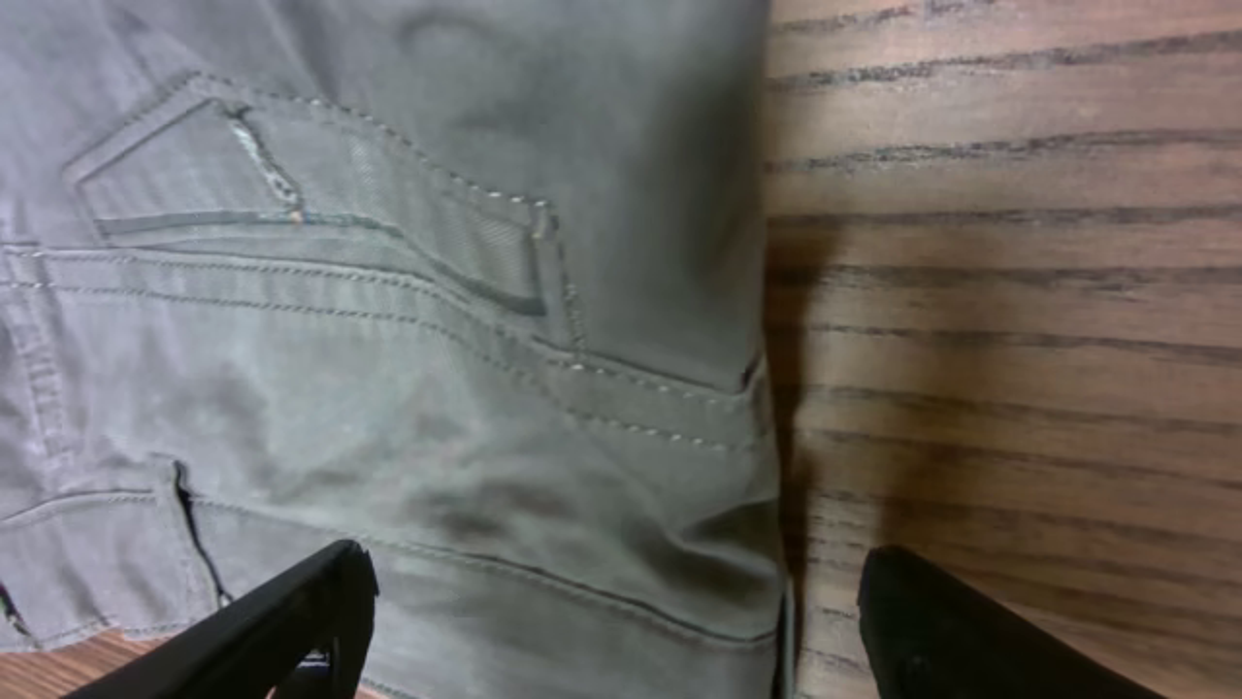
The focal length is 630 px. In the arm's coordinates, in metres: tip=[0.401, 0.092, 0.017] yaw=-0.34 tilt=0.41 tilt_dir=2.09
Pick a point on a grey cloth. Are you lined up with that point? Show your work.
Grey cloth: pixel (381, 224)
Where the gripper would land: (641, 536)
Gap right in the picture ≈ -0.052 m
Gap up in the picture ≈ 0.054 m
Picture right, in the arm's axes = (cos(yaw), sin(yaw)) = (cos(-0.34), sin(-0.34)) = (0.943, -0.333)
Picture up, in the arm's axes = (-sin(yaw), cos(yaw)) = (0.333, 0.943)
Move = gap right × picture right + gap up × picture up = -0.052 × (0.943, -0.333) + 0.054 × (0.333, 0.943) = (-0.031, 0.068) m
Target = tip + move = (0.401, 0.092) + (-0.031, 0.068) = (0.370, 0.160) m
Length of the move = √((-0.031)² + 0.068²) = 0.075 m
Lined up (within 0.02 m)? 0.075 ≥ 0.02, so no
